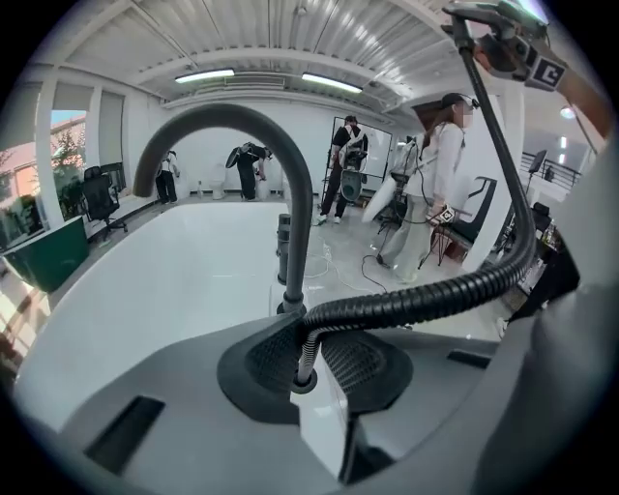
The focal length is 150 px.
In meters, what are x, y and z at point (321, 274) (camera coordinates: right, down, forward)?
(0.107, 0.266, 1.230)

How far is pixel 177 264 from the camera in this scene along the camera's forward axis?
26.99 inches

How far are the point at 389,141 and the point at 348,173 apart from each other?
1417 millimetres

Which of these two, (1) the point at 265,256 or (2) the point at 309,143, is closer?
(1) the point at 265,256

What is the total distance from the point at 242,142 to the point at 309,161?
1.816 meters

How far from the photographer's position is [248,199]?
3.066 m

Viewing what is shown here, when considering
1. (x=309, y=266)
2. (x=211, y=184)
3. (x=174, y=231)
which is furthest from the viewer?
(x=211, y=184)

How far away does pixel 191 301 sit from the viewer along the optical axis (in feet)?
2.213

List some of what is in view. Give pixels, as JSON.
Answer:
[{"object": "small dark ring", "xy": [302, 378]}]

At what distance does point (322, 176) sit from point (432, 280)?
360.9cm

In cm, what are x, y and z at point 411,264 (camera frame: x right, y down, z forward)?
(93.9, 19.7, 117.5)

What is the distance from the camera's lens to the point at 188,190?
3107 mm

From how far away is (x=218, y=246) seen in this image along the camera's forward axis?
0.860 m

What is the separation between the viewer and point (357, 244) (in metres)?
1.773

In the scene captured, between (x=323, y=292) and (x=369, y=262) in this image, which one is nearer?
(x=323, y=292)

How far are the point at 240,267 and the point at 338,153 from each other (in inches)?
76.06

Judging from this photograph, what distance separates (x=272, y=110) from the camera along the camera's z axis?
2803mm

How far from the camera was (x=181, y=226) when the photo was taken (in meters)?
0.748
